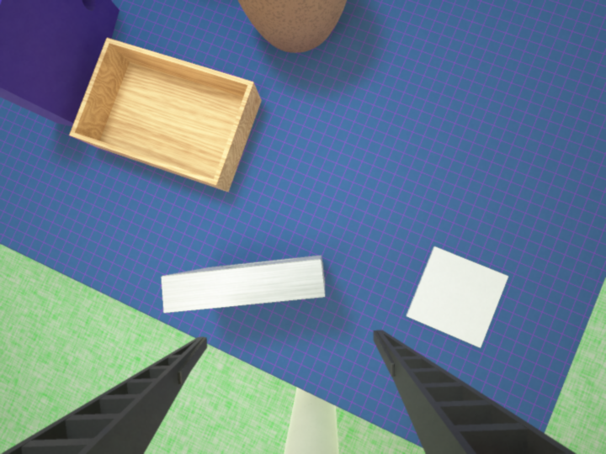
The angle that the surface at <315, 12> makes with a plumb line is 4 degrees.
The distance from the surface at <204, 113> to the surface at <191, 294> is 15.6 centimetres.
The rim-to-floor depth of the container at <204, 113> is 2.4 centimetres.
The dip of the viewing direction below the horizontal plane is 84 degrees.
